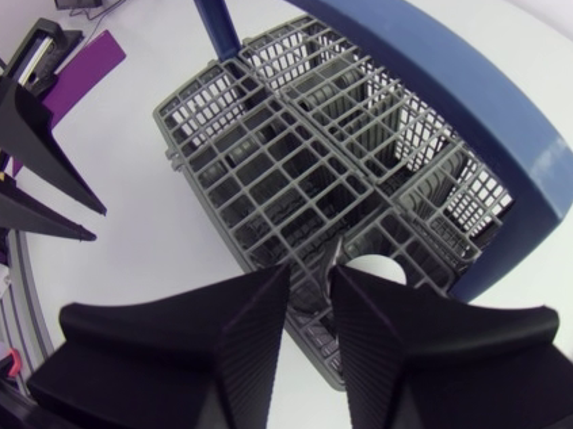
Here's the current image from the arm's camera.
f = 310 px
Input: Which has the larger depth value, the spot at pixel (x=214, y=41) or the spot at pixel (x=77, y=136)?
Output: The spot at pixel (x=77, y=136).
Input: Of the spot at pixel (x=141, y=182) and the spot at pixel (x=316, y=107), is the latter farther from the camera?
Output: No.
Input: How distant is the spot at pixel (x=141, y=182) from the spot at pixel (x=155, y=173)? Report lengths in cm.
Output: Approx. 2.1 cm.
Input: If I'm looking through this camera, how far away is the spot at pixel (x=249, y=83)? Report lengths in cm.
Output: Approx. 18.8 cm.
